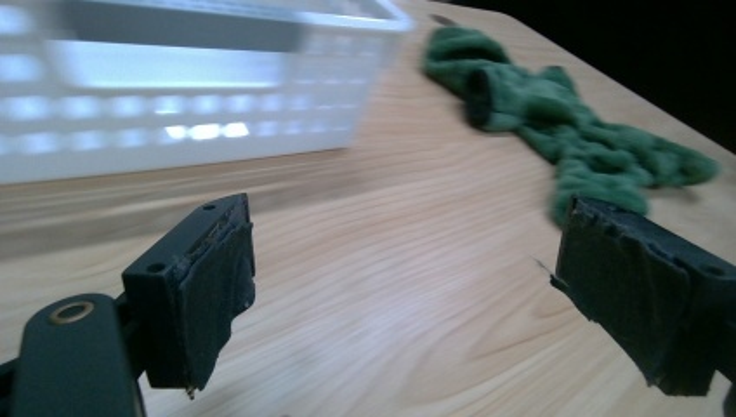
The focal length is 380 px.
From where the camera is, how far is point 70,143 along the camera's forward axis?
150 mm

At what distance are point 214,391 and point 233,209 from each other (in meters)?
0.071

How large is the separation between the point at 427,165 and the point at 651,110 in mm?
519

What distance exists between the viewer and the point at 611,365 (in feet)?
0.593

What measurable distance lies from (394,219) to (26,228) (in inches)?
6.16

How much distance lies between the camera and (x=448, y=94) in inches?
14.06

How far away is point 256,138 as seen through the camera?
194 millimetres

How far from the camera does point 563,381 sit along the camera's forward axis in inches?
6.51

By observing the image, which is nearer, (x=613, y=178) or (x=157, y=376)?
(x=157, y=376)

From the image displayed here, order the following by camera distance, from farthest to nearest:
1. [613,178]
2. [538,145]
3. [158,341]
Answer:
[538,145] > [613,178] > [158,341]

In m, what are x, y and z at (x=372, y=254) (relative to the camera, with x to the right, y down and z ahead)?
(0.002, 0.022, 0.184)

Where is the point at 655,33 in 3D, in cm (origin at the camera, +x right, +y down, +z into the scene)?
(46.2, -28.1, 60.1)

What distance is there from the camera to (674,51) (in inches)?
23.12

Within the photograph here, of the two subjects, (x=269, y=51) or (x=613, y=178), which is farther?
(x=613, y=178)

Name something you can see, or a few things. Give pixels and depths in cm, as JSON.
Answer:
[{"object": "garment", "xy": [565, 131], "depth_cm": 32.4}]

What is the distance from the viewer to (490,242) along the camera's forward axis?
219mm

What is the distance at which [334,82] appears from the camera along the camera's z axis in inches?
7.54

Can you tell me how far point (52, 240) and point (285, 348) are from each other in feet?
0.311
